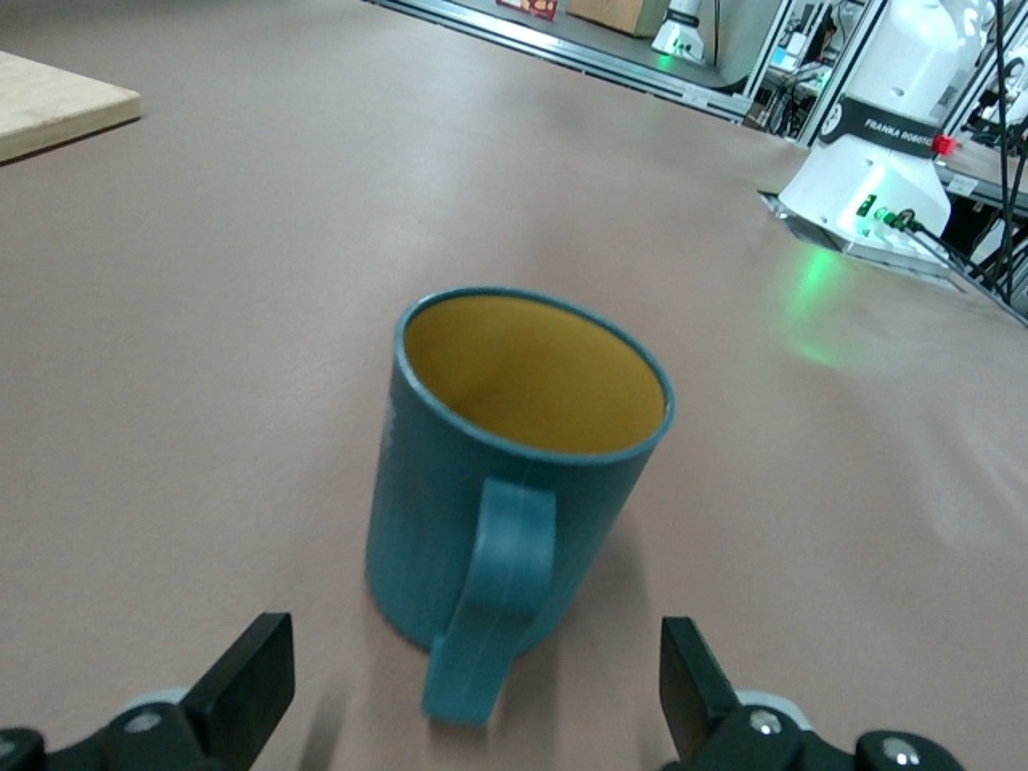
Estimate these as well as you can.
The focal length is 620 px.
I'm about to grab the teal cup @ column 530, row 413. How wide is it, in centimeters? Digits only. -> 6.8
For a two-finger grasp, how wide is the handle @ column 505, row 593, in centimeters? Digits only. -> 1.6
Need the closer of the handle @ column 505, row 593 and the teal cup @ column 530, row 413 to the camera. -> handle
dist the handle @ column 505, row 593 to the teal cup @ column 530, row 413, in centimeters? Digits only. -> 9.6
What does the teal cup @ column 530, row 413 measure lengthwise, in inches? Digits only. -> 4.6
